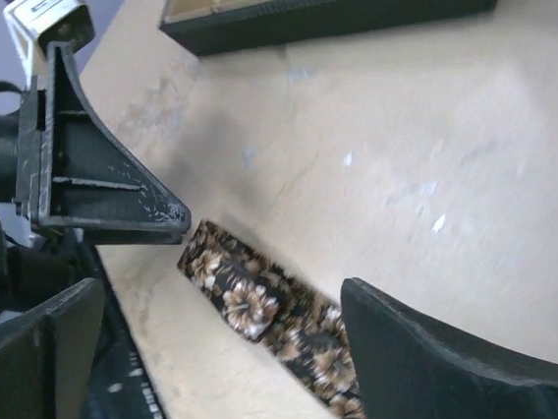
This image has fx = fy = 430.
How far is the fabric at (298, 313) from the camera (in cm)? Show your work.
True size ≈ 4.9 cm
Endpoints: (268, 350), (317, 291)
Apparent size = √((317 − 268)² + (350 − 291)²) = 77 px
Distance = focal length × true size / apparent size = 430 × 4.9 / 77 = 27.4 cm
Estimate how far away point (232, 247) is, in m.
0.29
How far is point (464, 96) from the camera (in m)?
0.22
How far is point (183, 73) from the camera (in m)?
0.41
